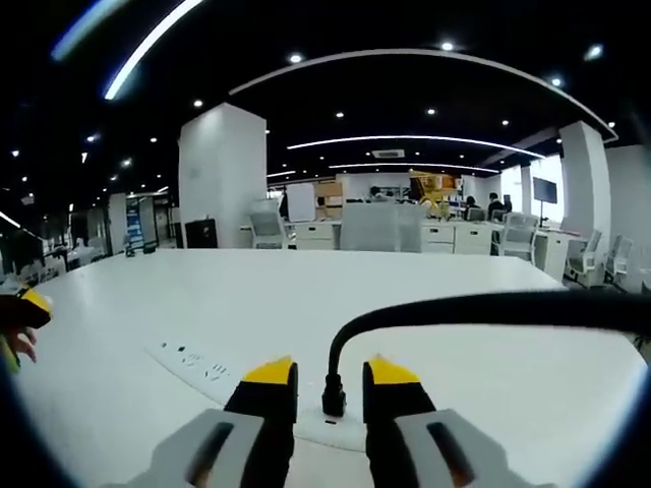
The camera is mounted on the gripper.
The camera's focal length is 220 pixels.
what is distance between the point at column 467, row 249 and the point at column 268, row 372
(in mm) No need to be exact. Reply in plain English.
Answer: My estimate is 2101 mm.
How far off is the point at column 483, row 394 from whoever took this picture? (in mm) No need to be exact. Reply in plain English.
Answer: 123 mm, roughly.
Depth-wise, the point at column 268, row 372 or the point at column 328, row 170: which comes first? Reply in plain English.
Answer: The point at column 268, row 372 is nearer.
